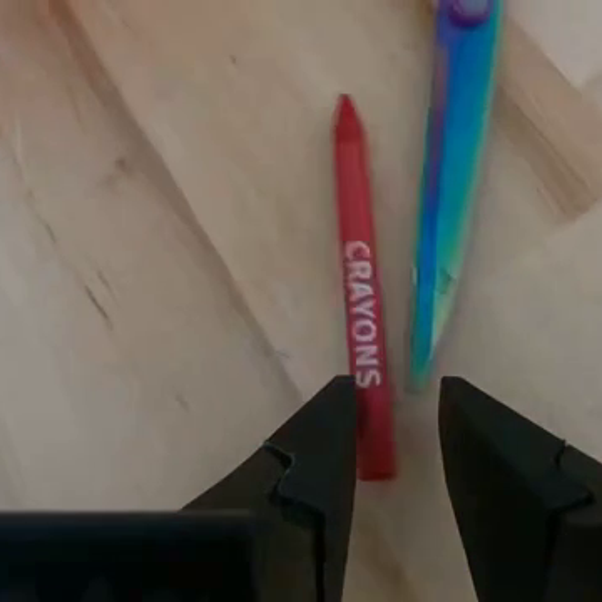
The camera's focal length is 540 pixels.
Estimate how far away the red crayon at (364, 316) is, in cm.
12.5
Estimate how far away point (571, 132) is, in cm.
12.6
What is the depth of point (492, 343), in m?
0.116
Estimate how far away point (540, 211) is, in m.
0.122
